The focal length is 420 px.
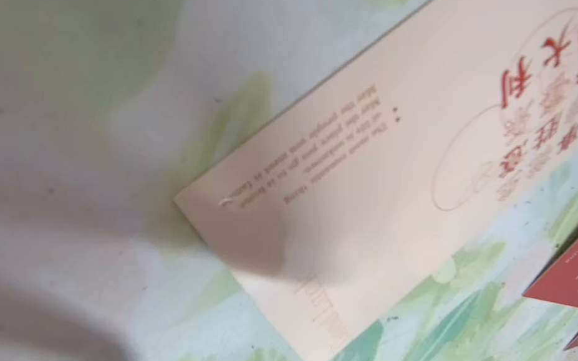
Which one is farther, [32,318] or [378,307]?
[378,307]

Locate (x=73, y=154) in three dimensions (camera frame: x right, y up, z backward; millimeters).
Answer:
(-34, 4, -65)

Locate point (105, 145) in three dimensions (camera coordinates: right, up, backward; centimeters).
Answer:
(-3.0, 0.5, -6.7)

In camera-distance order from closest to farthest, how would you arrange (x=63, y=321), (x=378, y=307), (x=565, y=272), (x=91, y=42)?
1. (x=91, y=42)
2. (x=63, y=321)
3. (x=378, y=307)
4. (x=565, y=272)

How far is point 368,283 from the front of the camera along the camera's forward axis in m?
0.13

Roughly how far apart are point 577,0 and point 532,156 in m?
0.05

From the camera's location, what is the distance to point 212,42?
0.221 feet

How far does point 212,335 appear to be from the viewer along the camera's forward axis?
105 millimetres

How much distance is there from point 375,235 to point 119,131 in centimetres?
7.7

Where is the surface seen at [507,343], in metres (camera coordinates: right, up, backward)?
(0.123, -0.086, -0.246)

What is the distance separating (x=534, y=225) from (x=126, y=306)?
6.39 inches

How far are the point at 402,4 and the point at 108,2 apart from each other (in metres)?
0.06

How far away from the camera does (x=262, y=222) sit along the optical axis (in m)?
0.09

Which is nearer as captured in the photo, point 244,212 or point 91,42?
point 91,42

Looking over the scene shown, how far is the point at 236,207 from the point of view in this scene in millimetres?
88

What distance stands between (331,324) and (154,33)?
0.328 ft

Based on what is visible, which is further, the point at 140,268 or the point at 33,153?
the point at 140,268

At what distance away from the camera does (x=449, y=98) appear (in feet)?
0.35

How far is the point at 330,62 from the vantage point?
0.08 m

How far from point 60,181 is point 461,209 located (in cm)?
11.7

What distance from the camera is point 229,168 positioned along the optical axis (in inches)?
3.22

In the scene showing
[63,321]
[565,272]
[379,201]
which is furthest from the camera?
[565,272]

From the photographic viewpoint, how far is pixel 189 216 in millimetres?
83
